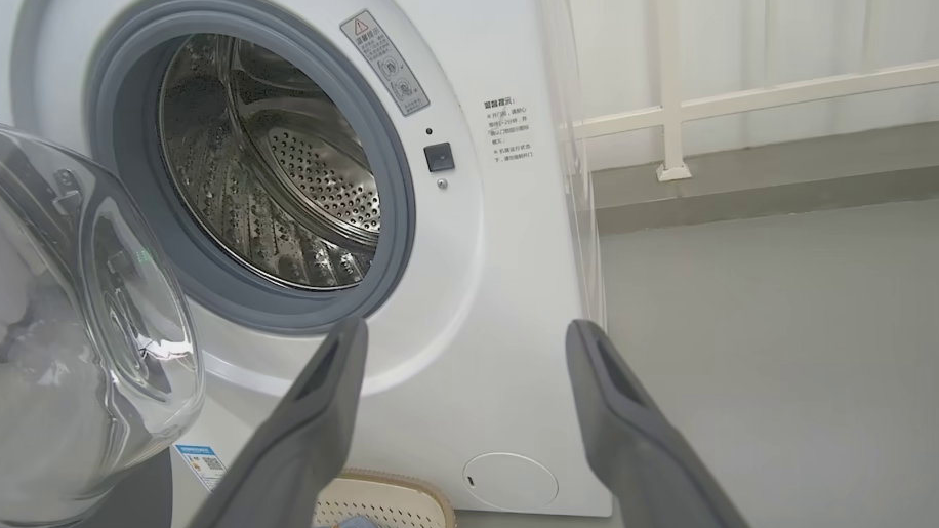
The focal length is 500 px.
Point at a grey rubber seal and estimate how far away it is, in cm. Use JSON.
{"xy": [186, 12], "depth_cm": 38.1}
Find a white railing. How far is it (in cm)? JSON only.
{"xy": [900, 79], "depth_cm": 90.2}
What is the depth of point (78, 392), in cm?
27.8
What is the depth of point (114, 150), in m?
0.465
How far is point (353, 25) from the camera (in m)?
0.357
